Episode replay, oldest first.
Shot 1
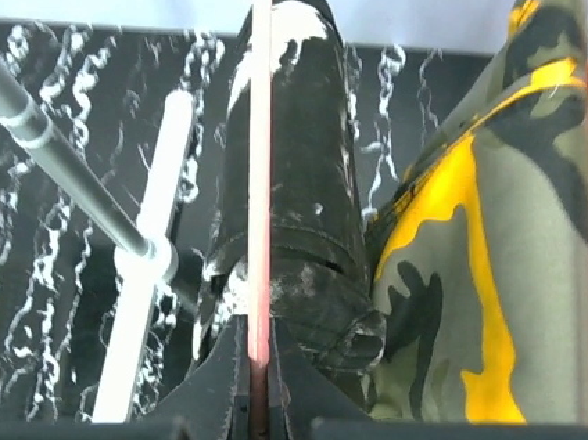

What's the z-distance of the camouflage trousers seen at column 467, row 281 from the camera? Looks like 30.6cm.
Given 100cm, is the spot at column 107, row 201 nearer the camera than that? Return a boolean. True
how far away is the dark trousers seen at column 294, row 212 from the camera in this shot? Somewhere near 22.5cm.
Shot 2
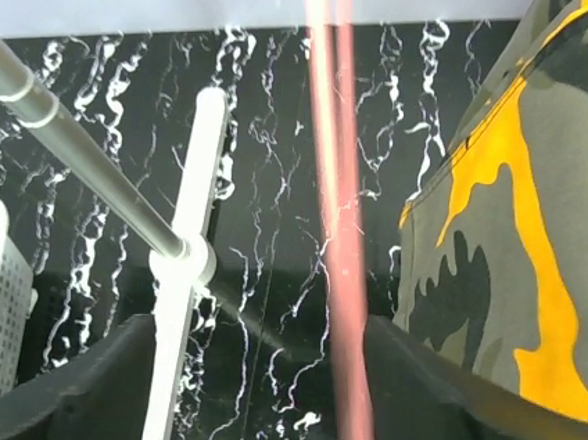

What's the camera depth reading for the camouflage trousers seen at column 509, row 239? Looks like 28.2cm.
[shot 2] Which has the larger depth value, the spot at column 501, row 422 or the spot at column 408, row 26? That's the spot at column 408, row 26.
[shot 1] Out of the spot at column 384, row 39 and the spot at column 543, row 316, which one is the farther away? The spot at column 384, row 39, it's more distant.
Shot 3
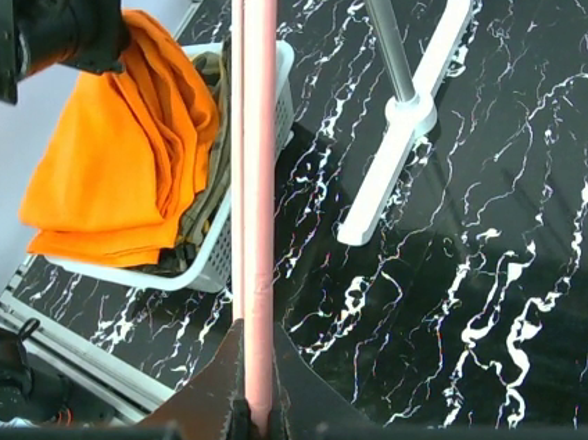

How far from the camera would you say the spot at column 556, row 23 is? Looks like 66.7cm.
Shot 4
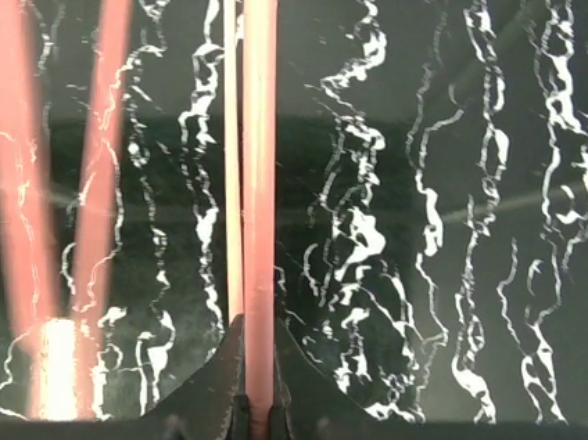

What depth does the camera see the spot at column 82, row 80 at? Close to 43.0cm.
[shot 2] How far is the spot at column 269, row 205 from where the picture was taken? I'd say 53.0cm.
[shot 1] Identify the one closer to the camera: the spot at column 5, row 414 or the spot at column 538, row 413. Going with the spot at column 538, row 413.
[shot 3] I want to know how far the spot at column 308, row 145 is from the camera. The spot at column 308, row 145 sits about 72.7cm away.
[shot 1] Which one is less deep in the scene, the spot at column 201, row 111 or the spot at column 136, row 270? The spot at column 136, row 270.
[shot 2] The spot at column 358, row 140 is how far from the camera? 54.3cm, roughly.
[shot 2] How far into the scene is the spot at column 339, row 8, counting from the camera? I'd say 58.8cm.
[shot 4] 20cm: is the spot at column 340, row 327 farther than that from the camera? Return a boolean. True
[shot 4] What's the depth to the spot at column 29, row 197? It's about 41.8cm away.
